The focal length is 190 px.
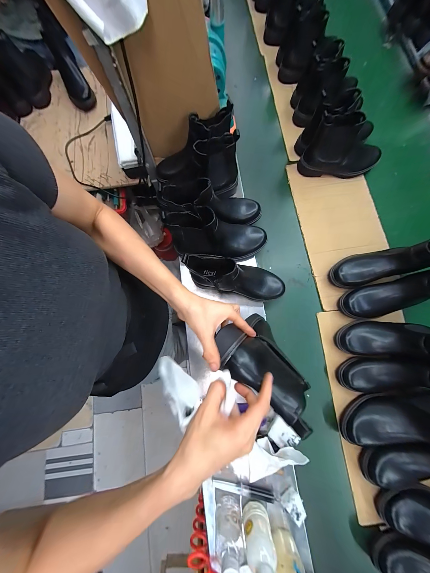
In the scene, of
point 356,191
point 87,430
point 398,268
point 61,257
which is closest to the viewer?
point 61,257

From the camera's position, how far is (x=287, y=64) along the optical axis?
0.741m

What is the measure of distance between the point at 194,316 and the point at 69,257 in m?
0.164

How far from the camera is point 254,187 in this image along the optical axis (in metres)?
0.720

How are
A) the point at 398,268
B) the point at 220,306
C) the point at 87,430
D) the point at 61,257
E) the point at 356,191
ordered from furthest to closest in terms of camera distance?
the point at 87,430 > the point at 356,191 > the point at 398,268 > the point at 220,306 > the point at 61,257

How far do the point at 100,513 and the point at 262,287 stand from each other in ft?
1.519

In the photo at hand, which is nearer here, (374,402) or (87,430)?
(374,402)

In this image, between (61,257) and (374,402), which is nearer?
(61,257)

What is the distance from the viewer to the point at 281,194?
0.669 m

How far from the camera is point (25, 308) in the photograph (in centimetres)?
16.7

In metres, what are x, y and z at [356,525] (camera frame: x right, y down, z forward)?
(0.365, 0.615, 0.489)

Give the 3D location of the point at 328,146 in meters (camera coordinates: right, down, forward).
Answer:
(0.350, -0.429, 0.583)

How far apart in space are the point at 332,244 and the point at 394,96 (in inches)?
30.01

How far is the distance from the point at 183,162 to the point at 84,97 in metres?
0.594

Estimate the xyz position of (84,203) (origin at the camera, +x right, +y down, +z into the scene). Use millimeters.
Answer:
(-190, -121, 276)

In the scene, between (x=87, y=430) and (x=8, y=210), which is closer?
(x=8, y=210)

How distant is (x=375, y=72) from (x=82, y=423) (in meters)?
2.365

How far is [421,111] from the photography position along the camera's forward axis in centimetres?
75.2

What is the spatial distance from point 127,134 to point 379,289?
50.05 inches

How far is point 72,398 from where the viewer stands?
204 mm

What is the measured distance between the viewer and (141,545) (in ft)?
3.738

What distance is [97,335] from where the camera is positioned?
238 millimetres

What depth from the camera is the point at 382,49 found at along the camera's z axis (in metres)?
0.797
